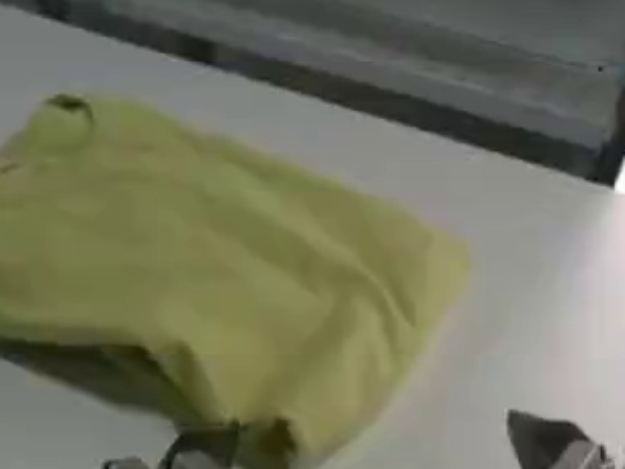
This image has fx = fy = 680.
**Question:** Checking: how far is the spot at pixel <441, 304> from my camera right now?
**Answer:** Close to 315 mm.

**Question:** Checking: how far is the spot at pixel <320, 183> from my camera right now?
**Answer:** Close to 366 mm.

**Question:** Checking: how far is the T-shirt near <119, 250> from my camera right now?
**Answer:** Close to 303 mm.

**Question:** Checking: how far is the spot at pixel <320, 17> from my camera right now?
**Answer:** Close to 1324 mm.

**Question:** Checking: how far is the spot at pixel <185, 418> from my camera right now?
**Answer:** Close to 249 mm.

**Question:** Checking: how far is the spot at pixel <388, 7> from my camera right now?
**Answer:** Close to 1423 mm.

